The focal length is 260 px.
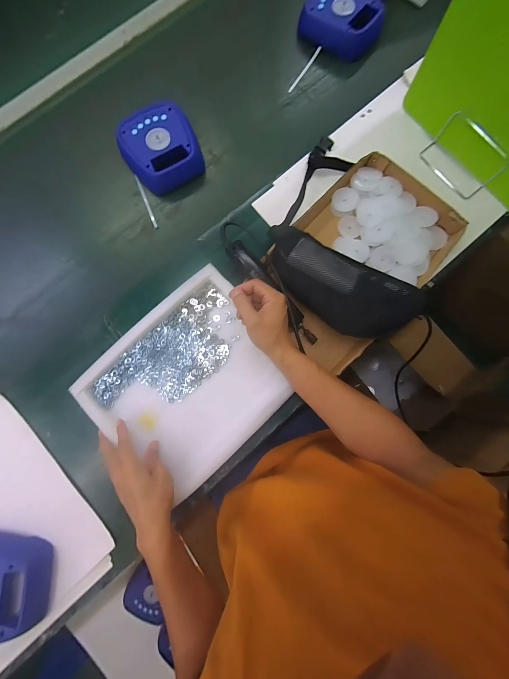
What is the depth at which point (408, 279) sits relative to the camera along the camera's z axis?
502 mm

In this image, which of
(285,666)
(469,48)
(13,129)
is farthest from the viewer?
(13,129)

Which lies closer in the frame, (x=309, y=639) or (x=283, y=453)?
(x=309, y=639)

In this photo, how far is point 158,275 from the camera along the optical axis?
55.6cm

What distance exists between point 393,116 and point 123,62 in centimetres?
65.1

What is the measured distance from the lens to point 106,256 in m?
0.55

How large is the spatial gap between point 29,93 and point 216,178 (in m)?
0.46

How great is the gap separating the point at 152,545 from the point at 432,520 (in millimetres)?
371

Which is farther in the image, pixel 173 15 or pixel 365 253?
pixel 173 15

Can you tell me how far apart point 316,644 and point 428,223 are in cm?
65.6

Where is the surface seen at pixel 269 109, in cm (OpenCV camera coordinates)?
(4.5, -67.2, 75.0)

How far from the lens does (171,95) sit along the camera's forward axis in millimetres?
704

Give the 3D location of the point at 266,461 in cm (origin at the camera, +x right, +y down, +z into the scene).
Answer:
(2.7, 27.0, 56.7)

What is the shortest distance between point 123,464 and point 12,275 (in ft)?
2.54

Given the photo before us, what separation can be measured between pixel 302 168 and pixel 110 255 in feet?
1.51

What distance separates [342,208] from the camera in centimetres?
54.1

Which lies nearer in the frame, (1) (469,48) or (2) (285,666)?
(2) (285,666)

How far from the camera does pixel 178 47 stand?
0.65 m

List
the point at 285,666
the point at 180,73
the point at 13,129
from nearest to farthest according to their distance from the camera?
the point at 285,666 < the point at 13,129 < the point at 180,73

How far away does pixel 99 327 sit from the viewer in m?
0.52

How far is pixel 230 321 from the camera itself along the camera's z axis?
0.51 metres

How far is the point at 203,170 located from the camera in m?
0.58

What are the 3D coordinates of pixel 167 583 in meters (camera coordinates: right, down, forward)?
(-0.127, 0.356, 0.373)
